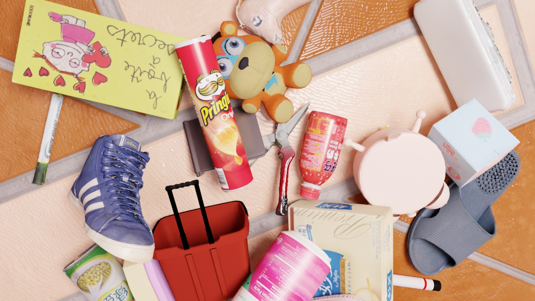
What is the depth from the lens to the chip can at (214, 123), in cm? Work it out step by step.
Edge pixels: (191, 40), (238, 189)
Real size across the view ~ 22.0 cm
Size in the image = sqrt((238 - 191)**2 + (189 - 40)**2) = 156 px
Focal length ~ 380 px
Distance = focal length * real size / size in the image = 380 * 22.0 / 156 = 53.6 cm
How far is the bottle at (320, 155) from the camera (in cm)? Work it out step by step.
Edge pixels: (329, 113), (308, 199)
Real size across the view ~ 14.0 cm
Size in the image = sqrt((329 - 308)**2 + (199 - 113)**2) = 89 px
Distance = focal length * real size / size in the image = 380 * 14.0 / 89 = 59.8 cm
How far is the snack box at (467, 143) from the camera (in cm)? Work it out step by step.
Edge pixels: (446, 172), (507, 129)
Real size across the view ~ 11.6 cm
Size in the image = sqrt((507 - 446)**2 + (172 - 129)**2) = 75 px
Distance = focal length * real size / size in the image = 380 * 11.6 / 75 = 58.8 cm
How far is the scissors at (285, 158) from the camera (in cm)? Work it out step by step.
Edge pixels: (305, 103), (281, 215)
Real size across the view ~ 18.4 cm
Size in the image = sqrt((305 - 281)**2 + (215 - 103)**2) = 115 px
Distance = focal length * real size / size in the image = 380 * 18.4 / 115 = 60.8 cm
